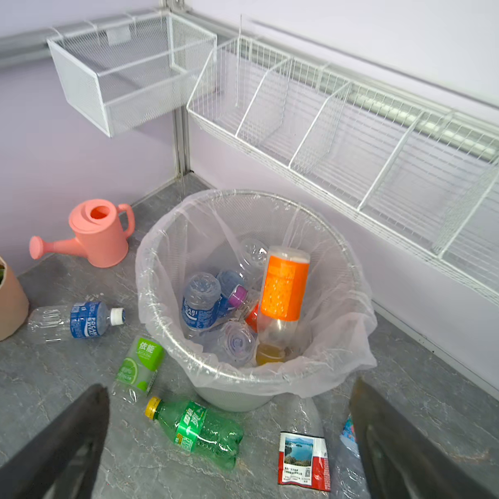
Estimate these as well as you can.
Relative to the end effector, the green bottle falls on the left.
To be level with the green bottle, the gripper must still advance 0.201m.
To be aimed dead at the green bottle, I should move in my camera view down.
